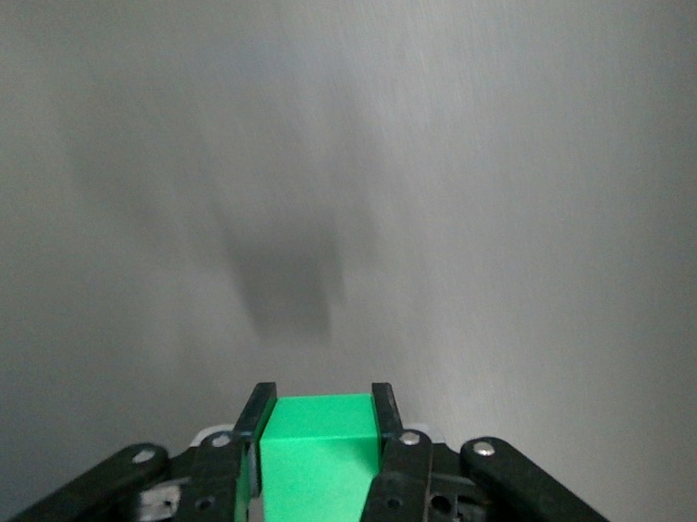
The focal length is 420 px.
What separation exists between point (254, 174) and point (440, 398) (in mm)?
149

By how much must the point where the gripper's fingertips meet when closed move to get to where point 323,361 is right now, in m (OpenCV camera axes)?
(-0.004, -0.012, 0.056)

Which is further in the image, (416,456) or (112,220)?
(112,220)

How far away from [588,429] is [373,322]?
0.130 metres

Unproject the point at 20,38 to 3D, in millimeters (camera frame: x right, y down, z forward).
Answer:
(-151, -104, 192)

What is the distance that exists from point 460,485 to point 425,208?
12.9 cm

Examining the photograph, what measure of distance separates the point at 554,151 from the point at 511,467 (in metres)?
0.150

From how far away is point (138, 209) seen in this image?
8.11 inches

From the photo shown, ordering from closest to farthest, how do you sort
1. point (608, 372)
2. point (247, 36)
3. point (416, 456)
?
point (416, 456) → point (247, 36) → point (608, 372)

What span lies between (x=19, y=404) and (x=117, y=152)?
15.0 centimetres

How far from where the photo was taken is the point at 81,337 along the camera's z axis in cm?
22.0

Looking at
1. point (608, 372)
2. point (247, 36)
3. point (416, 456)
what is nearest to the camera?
point (416, 456)

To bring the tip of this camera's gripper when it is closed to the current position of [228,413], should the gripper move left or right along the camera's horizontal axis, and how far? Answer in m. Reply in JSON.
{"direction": "left", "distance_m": 0.056}

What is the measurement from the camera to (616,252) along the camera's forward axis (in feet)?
0.672

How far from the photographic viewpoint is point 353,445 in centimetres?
12.6

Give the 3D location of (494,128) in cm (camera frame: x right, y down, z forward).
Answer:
(6.6, -6.4, 19.5)

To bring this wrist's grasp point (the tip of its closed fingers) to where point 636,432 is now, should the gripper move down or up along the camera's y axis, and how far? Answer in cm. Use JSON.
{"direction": "down", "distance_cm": 2.7}

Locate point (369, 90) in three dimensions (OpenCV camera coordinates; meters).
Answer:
(0.008, -0.080, 0.193)

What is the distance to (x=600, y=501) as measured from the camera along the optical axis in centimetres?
23.3

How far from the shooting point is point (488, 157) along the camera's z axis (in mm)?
197

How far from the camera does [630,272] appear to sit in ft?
0.678

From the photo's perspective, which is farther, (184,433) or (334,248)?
(184,433)

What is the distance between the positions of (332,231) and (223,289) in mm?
63

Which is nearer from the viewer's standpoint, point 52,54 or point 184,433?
point 52,54

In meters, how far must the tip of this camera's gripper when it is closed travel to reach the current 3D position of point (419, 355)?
0.072

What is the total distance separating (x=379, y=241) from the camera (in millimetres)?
207

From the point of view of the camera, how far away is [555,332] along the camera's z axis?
0.214m
